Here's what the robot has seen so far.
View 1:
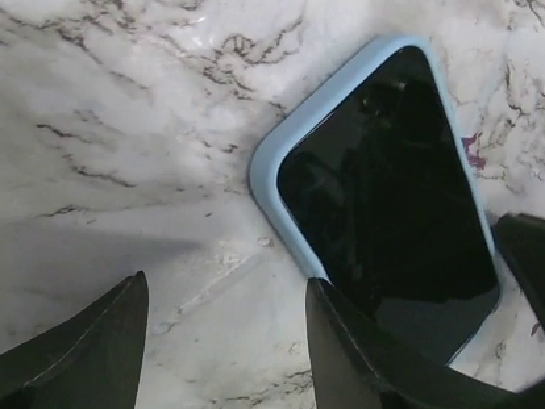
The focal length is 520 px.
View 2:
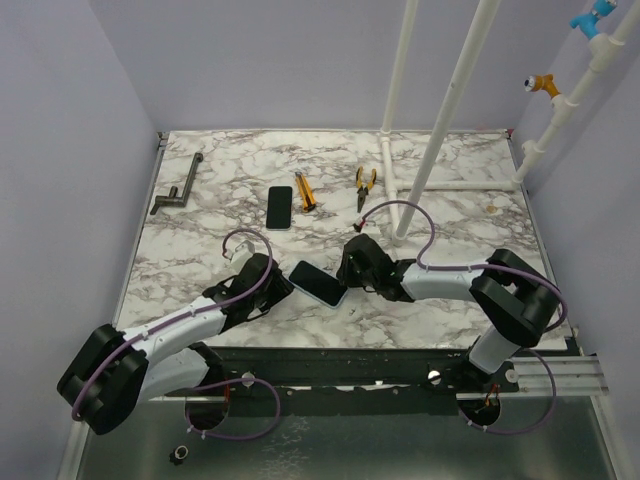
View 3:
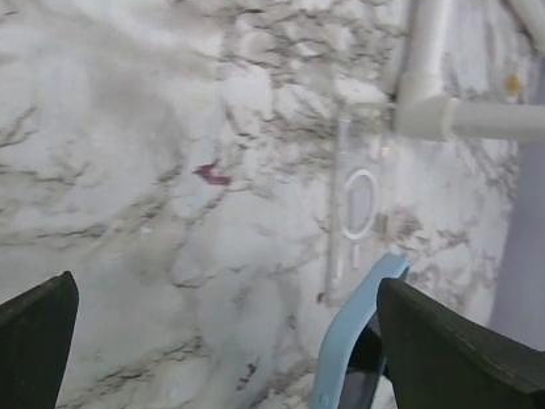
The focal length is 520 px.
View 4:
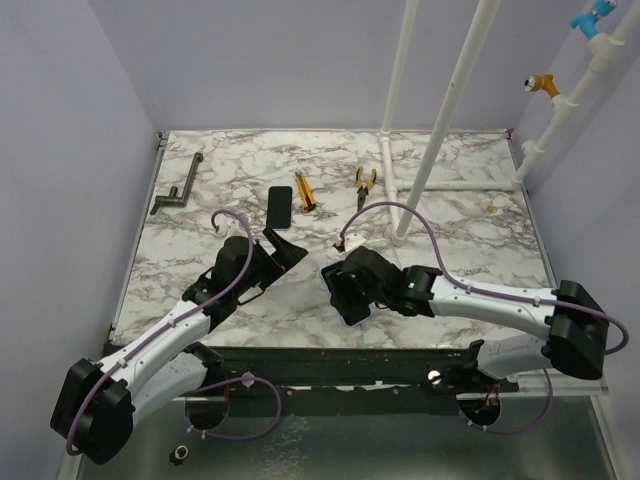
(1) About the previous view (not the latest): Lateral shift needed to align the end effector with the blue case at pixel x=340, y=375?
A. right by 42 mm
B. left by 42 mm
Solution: A
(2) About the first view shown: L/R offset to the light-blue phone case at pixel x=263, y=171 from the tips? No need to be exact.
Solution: Right by 11 mm
